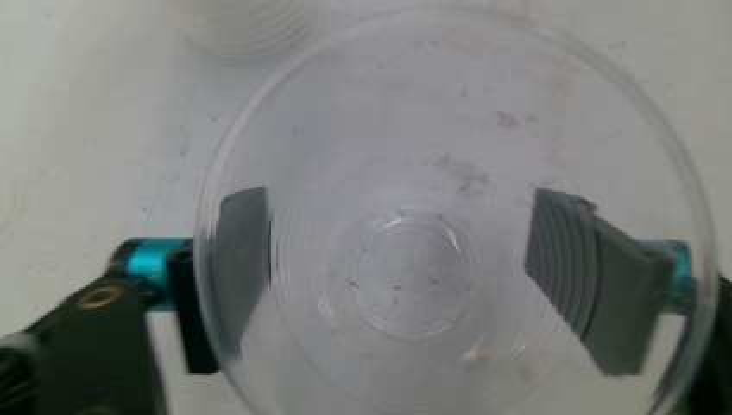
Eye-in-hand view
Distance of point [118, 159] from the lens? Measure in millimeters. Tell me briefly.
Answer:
162 mm from the camera.
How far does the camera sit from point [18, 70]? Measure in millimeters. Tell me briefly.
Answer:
177 mm.
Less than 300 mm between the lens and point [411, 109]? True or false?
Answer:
True.
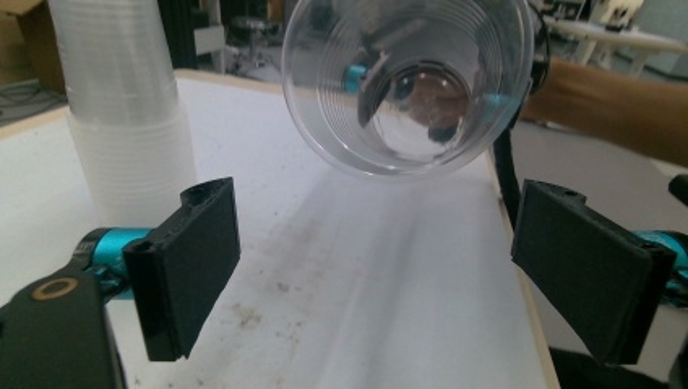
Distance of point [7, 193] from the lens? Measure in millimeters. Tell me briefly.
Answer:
285 mm from the camera.
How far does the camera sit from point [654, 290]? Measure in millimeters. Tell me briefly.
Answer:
65 mm.
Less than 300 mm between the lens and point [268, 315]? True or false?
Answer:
True.
